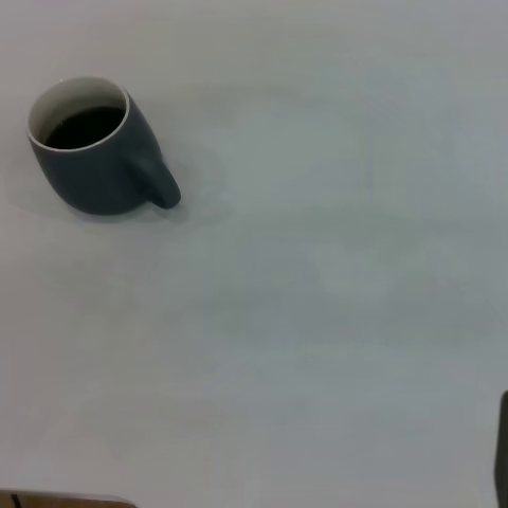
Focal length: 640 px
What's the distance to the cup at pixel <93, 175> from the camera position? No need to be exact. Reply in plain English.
It's roughly 517 mm from the lens.
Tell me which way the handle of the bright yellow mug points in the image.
The mug is dark grey rather than yellow, and its handle points toward the lower right.
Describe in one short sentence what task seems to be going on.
The gripper may be about to reach for the mug on the pale surface, though no action is clearly under way.
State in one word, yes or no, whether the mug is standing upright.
Yes
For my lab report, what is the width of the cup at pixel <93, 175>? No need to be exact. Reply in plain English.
92 mm or so.
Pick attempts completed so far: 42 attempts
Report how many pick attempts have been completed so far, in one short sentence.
So far, 42 pick attempts have been completed.
